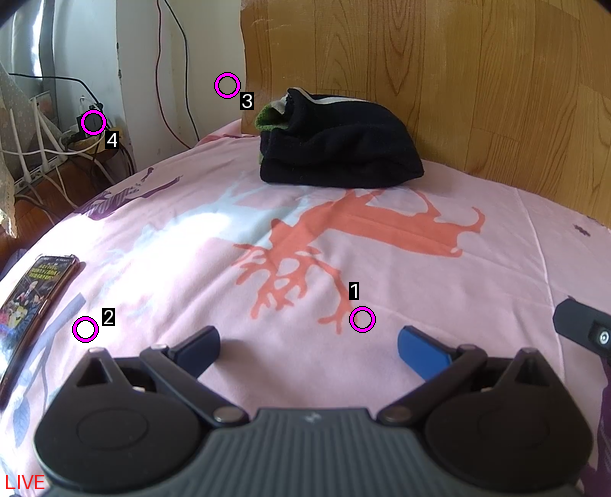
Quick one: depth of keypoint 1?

18.0 cm

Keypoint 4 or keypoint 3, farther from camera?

keypoint 3

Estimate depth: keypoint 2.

15.7 cm

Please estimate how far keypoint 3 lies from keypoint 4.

29.6 cm

